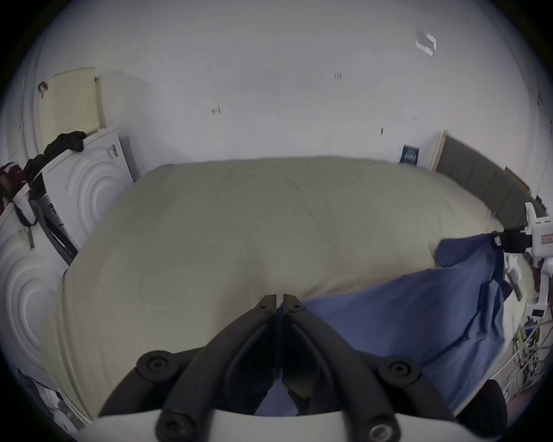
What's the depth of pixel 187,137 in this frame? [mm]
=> Around 827 mm.
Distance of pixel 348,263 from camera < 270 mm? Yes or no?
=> no
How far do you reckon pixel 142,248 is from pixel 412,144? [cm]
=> It comes to 156.0 cm.
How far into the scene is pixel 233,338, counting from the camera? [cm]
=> 6.3 cm or so.
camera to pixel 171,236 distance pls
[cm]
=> Roughly 39.8 cm from the viewpoint.
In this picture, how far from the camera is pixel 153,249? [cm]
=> Around 36.1 cm.
